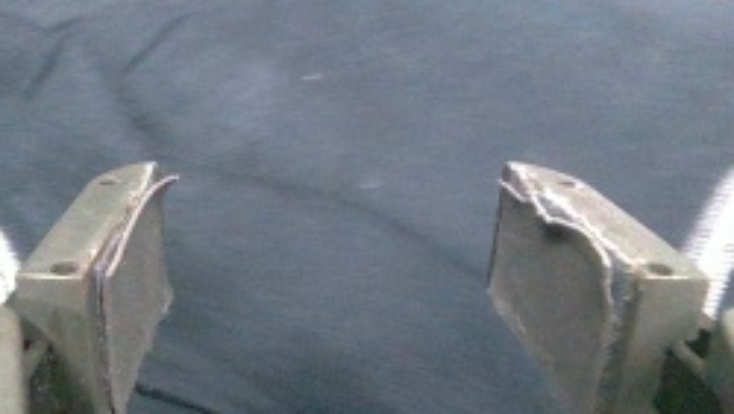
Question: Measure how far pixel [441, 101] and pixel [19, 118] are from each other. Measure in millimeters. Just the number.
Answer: 140

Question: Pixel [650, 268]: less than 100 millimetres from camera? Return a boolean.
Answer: True

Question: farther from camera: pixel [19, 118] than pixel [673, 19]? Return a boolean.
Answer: False

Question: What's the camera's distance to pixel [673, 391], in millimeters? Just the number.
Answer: 79

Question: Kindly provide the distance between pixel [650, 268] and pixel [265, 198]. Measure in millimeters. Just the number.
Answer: 123

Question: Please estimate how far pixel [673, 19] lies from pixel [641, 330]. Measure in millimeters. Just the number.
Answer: 237

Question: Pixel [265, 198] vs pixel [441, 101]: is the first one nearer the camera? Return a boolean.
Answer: True

